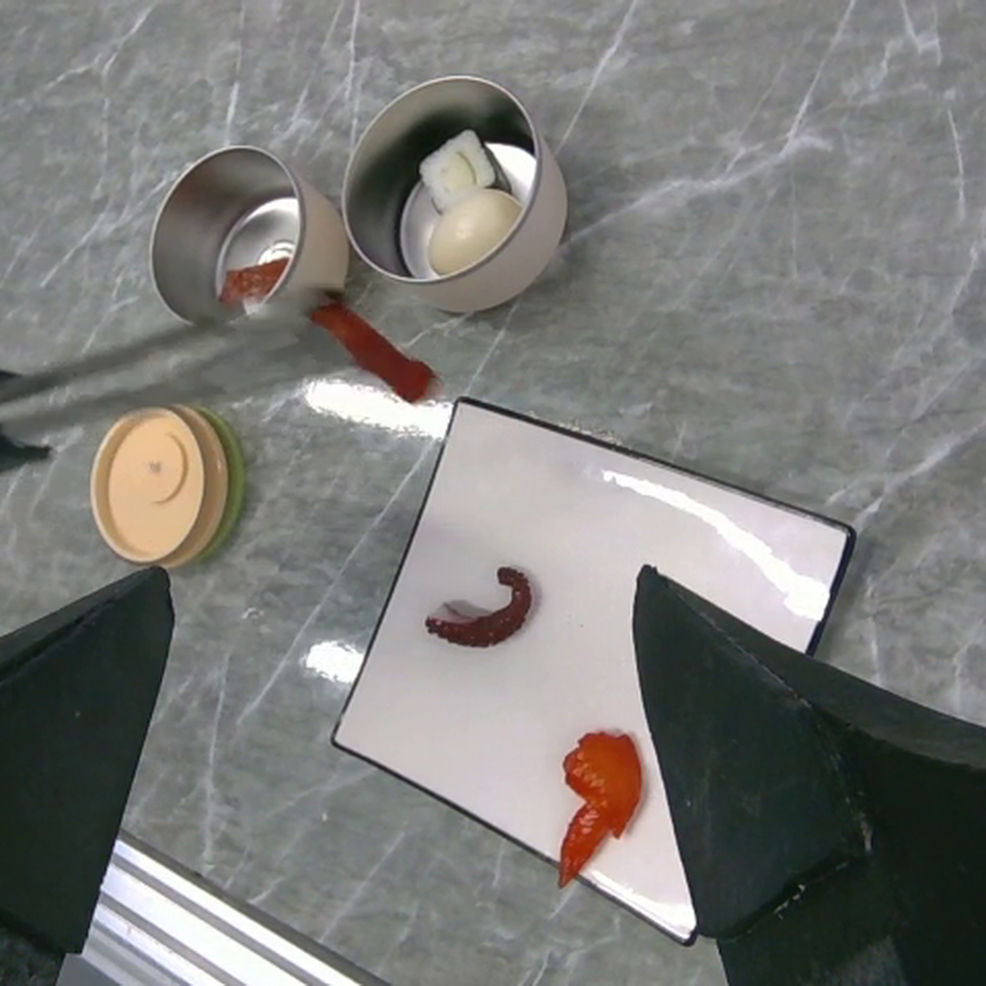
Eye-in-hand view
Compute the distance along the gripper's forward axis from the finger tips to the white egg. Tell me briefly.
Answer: It's 12.3 in.
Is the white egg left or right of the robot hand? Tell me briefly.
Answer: The white egg? right.
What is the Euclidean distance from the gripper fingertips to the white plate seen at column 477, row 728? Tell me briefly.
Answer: 12.4 in from the fingertips.
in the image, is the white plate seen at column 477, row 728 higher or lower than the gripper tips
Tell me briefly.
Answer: The white plate seen at column 477, row 728 is lower in the image.
